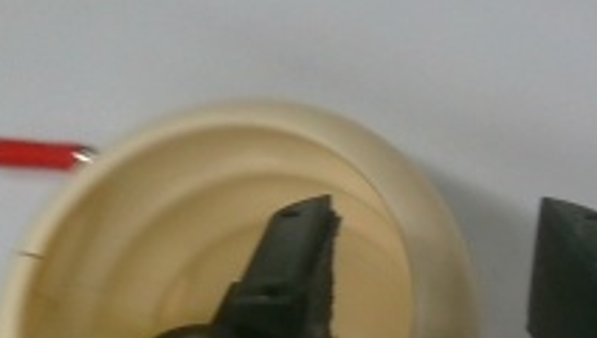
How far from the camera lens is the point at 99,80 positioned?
0.913 feet

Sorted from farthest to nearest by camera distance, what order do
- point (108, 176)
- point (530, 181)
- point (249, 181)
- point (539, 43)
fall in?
point (539, 43), point (530, 181), point (249, 181), point (108, 176)

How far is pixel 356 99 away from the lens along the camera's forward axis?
0.250 m

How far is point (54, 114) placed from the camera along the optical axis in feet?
0.901

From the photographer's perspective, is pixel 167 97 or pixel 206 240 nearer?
pixel 206 240

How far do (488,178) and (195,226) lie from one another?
0.370 ft

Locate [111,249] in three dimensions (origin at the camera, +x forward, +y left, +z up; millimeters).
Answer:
(156, 45, -20)

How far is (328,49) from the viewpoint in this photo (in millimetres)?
263

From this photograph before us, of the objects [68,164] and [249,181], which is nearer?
[249,181]

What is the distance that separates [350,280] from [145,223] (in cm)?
8.4

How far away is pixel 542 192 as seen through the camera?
21.7 centimetres

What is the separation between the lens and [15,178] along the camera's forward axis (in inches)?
10.39

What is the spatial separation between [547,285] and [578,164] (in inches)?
5.69

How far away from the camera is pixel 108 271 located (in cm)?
15.8

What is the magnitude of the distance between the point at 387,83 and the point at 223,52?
0.073 metres

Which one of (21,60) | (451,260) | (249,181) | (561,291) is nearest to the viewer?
(561,291)

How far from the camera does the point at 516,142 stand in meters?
0.228

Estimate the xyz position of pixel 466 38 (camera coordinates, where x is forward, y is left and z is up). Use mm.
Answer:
(253, -70, 54)

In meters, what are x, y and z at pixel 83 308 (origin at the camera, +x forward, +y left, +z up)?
(0.151, 0.051, -0.034)

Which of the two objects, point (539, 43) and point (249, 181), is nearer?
point (249, 181)

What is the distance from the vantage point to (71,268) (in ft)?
0.473

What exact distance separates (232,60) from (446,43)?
0.091 m
